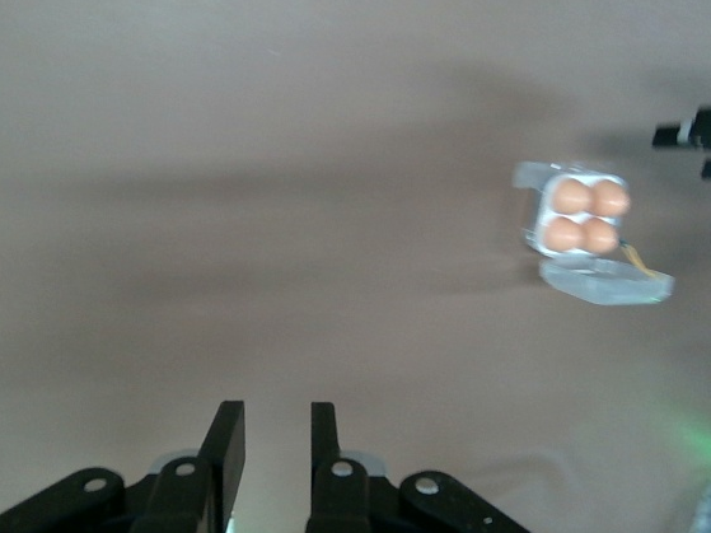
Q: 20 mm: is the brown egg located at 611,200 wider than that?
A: Yep
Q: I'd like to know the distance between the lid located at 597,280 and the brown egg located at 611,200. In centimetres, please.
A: Around 11.5 cm, point to point.
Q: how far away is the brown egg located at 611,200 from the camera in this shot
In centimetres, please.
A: It's 54.9 cm away.
